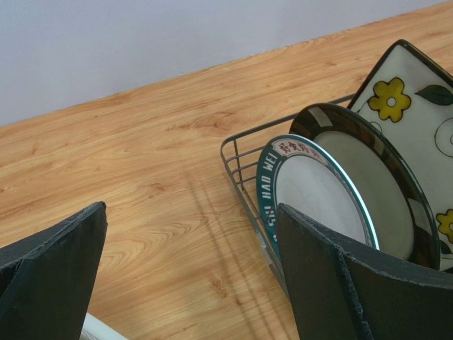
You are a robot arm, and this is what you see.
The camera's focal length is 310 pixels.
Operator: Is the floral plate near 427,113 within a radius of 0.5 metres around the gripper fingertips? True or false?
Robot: true
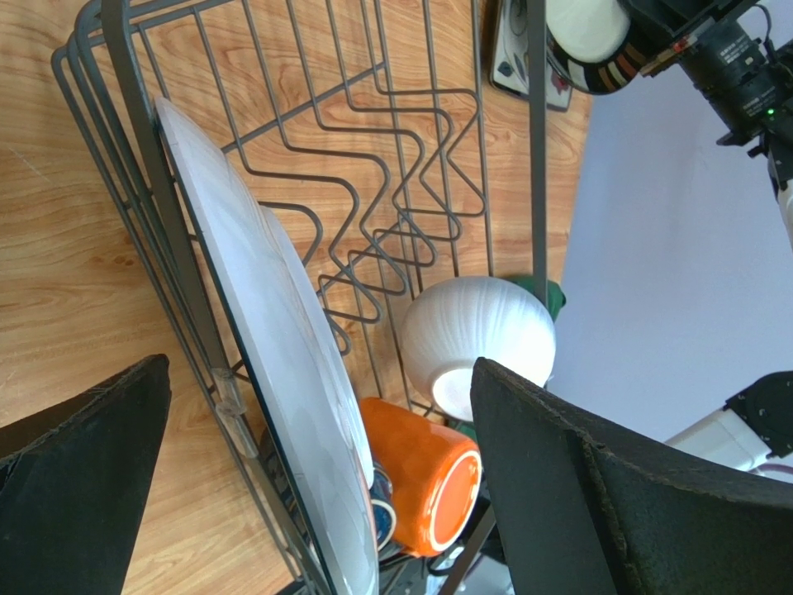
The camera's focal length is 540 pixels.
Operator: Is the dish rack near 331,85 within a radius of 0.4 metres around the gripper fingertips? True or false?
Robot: true
